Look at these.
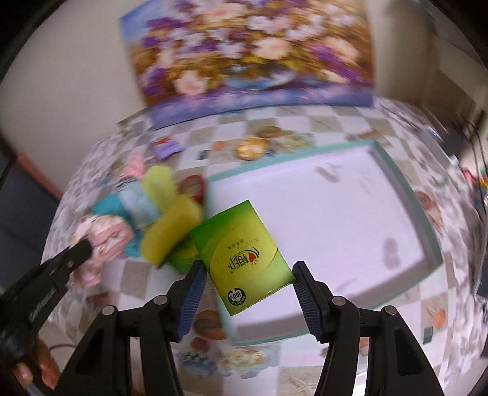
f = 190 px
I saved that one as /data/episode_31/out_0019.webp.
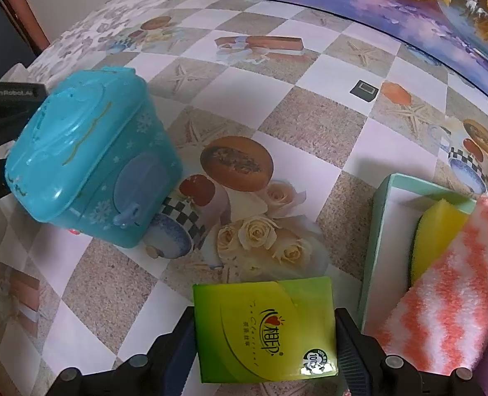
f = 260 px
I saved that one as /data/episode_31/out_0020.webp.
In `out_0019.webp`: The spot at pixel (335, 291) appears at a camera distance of 190 mm.
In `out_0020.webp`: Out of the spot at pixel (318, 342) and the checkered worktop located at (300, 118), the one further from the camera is the checkered worktop located at (300, 118).
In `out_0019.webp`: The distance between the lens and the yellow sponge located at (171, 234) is 205 mm.
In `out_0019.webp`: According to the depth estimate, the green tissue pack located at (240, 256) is 109 mm from the camera.
